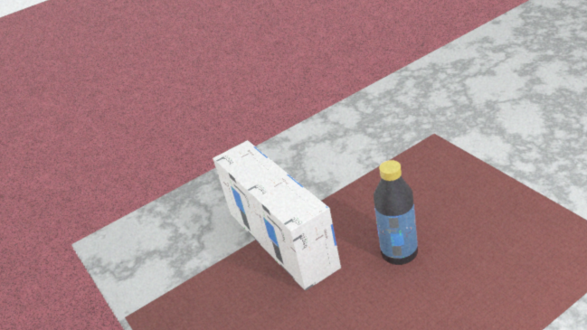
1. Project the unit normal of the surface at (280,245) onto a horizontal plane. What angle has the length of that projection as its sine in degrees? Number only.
90
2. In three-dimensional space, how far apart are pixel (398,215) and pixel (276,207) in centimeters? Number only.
18.0
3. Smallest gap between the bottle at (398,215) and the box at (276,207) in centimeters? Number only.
6.7
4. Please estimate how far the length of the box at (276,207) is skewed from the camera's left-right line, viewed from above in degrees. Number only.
57
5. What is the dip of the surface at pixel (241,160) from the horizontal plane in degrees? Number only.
0
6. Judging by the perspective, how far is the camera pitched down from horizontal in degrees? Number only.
37
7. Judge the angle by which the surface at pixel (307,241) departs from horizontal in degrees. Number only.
90
